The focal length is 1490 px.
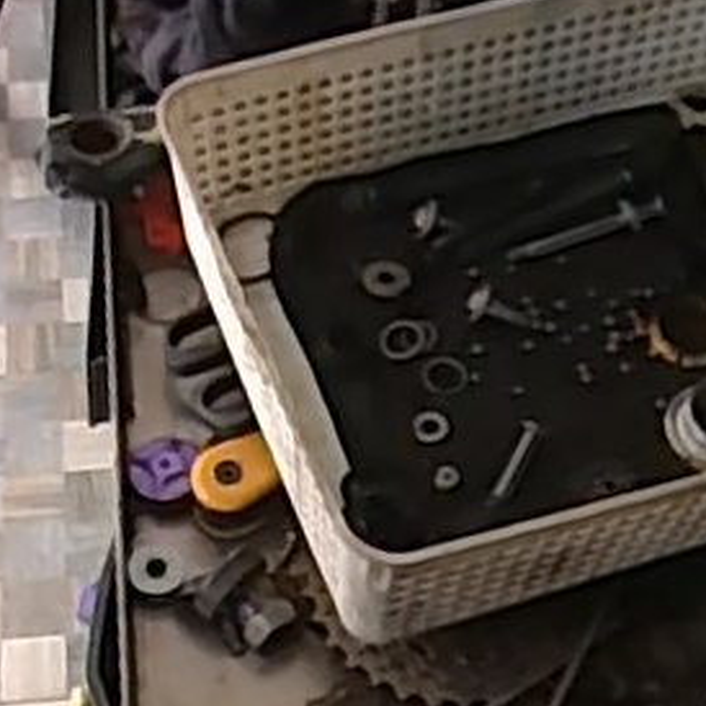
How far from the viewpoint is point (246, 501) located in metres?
0.62

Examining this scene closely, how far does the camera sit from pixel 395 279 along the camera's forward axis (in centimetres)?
65.9

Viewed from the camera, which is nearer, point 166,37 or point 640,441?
point 640,441

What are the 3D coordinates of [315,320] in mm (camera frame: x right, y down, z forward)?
(-16, -14, 643)

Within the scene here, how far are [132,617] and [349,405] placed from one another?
127 mm

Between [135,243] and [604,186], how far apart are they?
0.748 ft

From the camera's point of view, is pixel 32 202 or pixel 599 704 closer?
pixel 599 704

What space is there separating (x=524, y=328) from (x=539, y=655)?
5.59 inches

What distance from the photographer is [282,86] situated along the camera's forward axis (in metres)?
0.64

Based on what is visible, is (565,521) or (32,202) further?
(32,202)

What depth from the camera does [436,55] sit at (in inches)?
26.09

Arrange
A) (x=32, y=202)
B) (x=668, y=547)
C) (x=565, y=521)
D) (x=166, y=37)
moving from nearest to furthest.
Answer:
(x=565, y=521) < (x=668, y=547) < (x=166, y=37) < (x=32, y=202)

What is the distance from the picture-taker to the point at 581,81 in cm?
70.8

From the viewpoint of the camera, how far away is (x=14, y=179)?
72.07 inches

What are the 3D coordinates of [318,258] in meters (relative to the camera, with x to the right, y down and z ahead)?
(-0.015, -0.041, 0.662)

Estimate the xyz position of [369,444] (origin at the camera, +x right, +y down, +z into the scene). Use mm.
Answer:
(7, 38, 613)

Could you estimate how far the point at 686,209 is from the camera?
26.67 inches

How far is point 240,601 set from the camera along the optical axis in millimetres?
605

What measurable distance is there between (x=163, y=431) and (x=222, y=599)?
0.11 meters

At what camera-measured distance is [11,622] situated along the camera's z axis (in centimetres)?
151.8

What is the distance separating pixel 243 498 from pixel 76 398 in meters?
1.06

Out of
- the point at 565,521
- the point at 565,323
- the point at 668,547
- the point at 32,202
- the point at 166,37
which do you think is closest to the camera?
the point at 565,521

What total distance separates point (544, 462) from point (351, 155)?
17.7cm
